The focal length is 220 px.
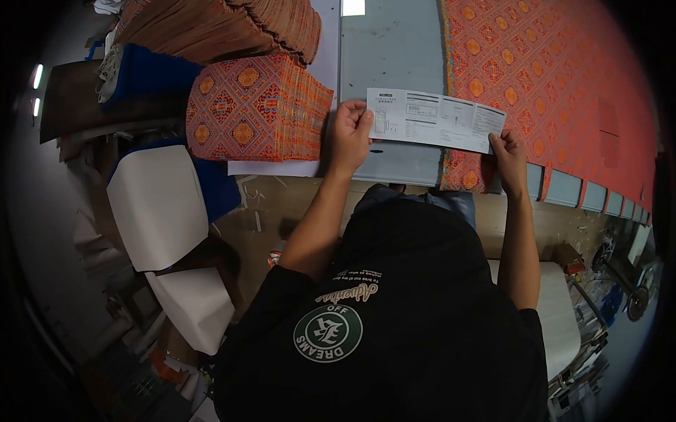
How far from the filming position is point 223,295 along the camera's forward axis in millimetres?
1380

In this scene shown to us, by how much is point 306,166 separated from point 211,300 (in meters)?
1.373

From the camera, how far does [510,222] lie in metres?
0.326

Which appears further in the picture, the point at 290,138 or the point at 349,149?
the point at 349,149

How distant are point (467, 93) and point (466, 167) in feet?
0.524

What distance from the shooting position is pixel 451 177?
407mm

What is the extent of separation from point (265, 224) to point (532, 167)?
1.700m

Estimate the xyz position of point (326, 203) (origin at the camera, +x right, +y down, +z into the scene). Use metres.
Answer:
(-0.021, -0.013, 0.395)

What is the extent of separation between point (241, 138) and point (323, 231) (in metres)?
0.215

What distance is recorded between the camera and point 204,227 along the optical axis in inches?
44.25

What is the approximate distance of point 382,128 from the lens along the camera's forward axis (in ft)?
1.241

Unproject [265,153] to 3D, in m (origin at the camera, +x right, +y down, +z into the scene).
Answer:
(-0.106, -0.085, 0.300)

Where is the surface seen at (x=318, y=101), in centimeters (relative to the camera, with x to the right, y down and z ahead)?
(-3.8, -21.5, 38.7)

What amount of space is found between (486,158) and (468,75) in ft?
0.599

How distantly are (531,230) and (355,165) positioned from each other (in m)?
0.372

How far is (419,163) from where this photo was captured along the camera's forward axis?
1.412 feet

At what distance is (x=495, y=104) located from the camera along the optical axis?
1.086 ft

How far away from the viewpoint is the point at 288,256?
0.384 metres

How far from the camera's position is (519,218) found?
0.999 feet
